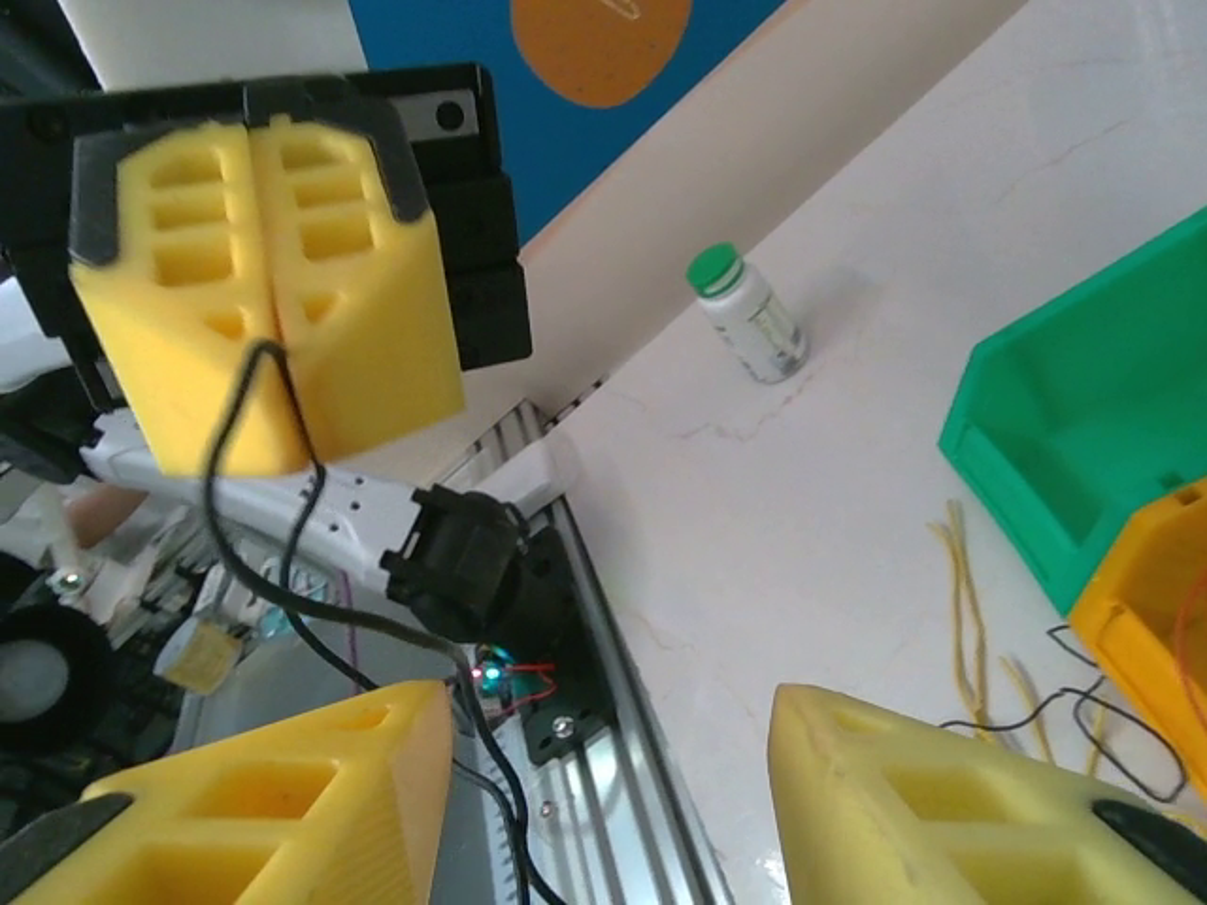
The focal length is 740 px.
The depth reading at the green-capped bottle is 51.9 cm.
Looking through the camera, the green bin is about 37.9 cm away.
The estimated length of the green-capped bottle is 11.4 cm.
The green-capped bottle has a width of 4.7 cm.
